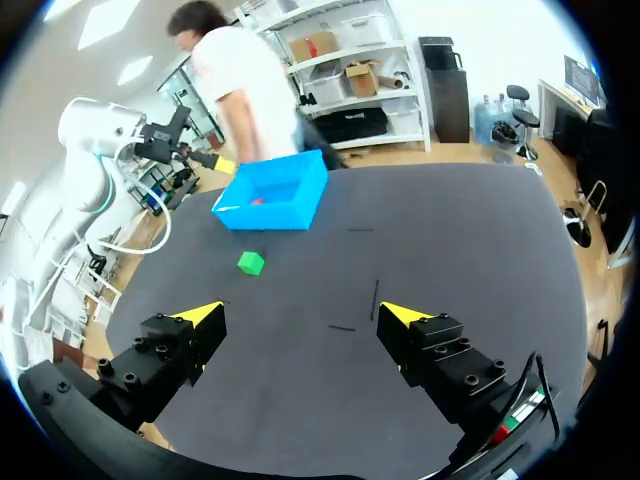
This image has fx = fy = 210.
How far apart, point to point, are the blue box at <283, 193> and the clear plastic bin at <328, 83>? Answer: 1314 mm.
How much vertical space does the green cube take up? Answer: 27 mm.
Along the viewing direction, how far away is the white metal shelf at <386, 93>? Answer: 1243 mm.
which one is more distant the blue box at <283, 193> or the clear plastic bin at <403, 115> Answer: The clear plastic bin.
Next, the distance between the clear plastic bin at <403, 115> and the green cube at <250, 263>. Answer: 1660 mm.
